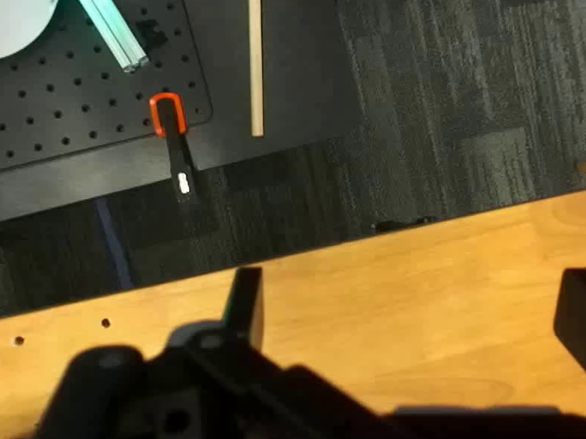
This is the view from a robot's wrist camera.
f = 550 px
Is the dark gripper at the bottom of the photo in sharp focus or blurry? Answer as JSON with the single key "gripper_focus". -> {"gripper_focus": "blurry"}
How far is the table at 465,280 from where the picture was taken? -> Its depth is about 57.2 cm.
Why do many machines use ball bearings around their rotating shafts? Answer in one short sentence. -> Ball bearings reduce friction so that the shaft can turn smoothly.
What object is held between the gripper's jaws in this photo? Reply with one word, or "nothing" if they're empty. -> Nothing
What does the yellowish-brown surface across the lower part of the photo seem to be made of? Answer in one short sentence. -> It seems to be made of wood.
